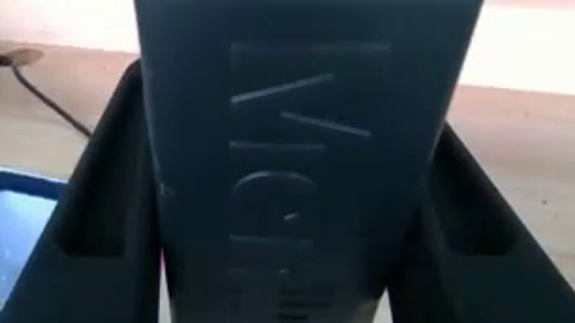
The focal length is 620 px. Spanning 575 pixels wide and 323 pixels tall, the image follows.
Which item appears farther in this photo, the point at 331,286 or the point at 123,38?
the point at 123,38

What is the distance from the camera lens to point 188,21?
57 millimetres

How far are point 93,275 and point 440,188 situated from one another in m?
0.053

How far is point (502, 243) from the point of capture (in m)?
0.088

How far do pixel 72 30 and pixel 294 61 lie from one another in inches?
24.27

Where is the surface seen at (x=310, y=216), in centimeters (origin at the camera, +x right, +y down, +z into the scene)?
(0.3, 0.7, 8.1)

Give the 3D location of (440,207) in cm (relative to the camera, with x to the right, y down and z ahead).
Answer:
(2.2, 0.6, 9.4)

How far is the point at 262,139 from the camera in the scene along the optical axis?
0.070m

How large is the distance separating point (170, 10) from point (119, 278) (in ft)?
0.118

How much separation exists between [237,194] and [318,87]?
0.020m

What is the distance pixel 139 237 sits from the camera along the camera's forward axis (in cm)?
8.2

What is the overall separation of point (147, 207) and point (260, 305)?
24 mm

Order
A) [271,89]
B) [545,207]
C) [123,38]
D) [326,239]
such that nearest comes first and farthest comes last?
[271,89]
[326,239]
[545,207]
[123,38]

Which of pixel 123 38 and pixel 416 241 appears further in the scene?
pixel 123 38

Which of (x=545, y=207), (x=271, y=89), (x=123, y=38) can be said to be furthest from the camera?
(x=123, y=38)

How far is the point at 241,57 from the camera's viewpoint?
61mm

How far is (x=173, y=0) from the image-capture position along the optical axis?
0.055 m

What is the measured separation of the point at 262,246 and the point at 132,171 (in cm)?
2.3

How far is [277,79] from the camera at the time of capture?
63 mm

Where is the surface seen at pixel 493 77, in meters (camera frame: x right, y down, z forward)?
(0.171, -0.071, 0.534)

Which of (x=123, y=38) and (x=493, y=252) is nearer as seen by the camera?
(x=493, y=252)

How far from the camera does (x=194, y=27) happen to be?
5.8cm

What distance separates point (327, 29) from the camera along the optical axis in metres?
0.059
